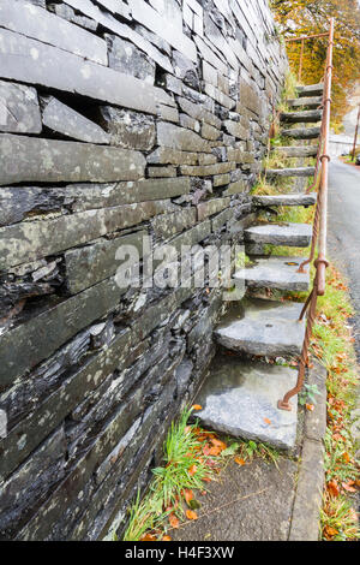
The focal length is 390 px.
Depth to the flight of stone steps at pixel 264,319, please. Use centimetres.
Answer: The depth is 256.4 centimetres.
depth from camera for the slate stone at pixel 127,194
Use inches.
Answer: Maybe 54.8 inches.
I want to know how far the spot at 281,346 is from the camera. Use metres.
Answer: Close to 2.245 metres.
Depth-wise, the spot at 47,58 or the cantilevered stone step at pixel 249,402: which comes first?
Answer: I'd say the spot at 47,58.
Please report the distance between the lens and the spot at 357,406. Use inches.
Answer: It's roughly 98.4 inches from the lens.
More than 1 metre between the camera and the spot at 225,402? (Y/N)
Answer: Y.
